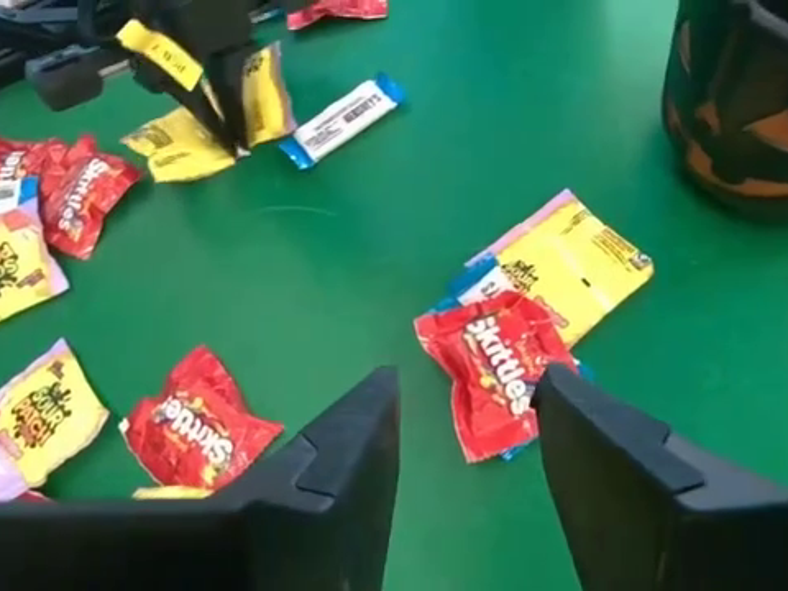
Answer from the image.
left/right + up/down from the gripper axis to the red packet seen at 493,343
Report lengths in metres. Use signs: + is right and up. (0.025, -0.068)
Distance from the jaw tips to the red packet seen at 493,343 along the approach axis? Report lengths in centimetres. 16.1
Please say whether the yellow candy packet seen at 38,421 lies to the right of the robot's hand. No.
